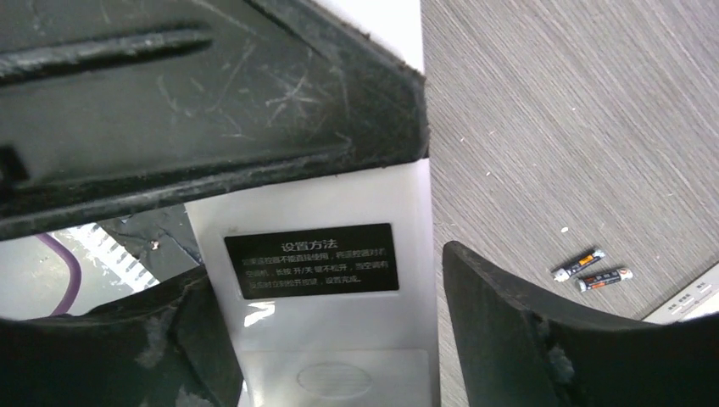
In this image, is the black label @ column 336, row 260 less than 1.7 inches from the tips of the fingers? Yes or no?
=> no
